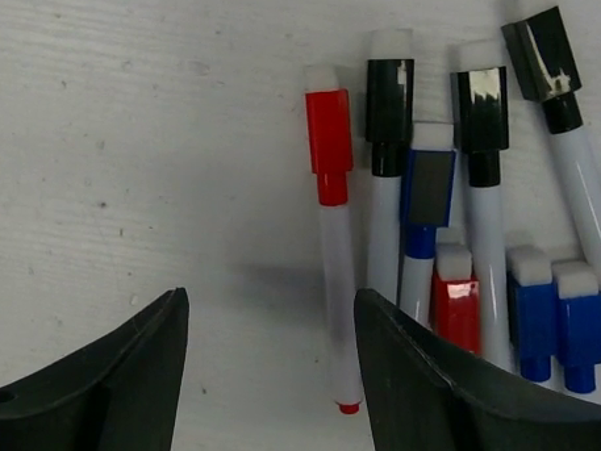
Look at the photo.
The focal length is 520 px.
What distance is pixel column 563, row 391 from the camera at?
A: 0.029 meters
B: 0.095 meters
C: 0.052 meters
D: 0.172 meters
D

Does pixel column 171, row 221 sit beyond the 0.07 meters mark from the camera?
A: No
B: Yes
B

How far does pixel column 547, row 267 lie from the point of view of this shot?
A: 0.402 meters
B: 0.154 meters
C: 0.249 meters
D: 0.649 meters
B

depth of pixel column 70, row 207
A: 0.170 meters
B: 0.108 meters
C: 0.043 meters
D: 0.068 meters
A

Pixel column 147, row 80 — depth?
A: 0.158 meters
B: 0.479 meters
C: 0.275 meters
D: 0.836 meters
A

